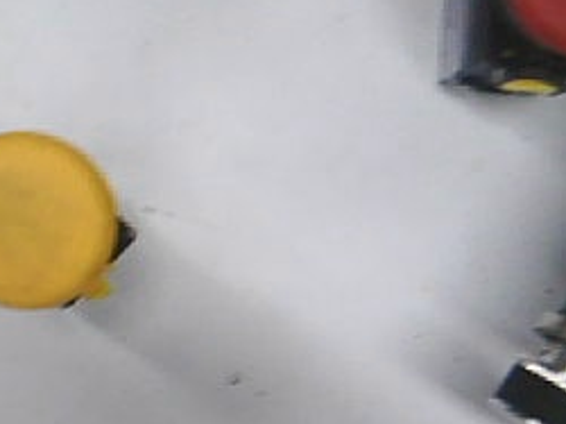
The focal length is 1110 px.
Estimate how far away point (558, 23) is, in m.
0.236
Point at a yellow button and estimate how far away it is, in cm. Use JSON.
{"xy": [23, 205], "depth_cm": 23.2}
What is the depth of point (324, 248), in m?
0.311
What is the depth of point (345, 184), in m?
0.311
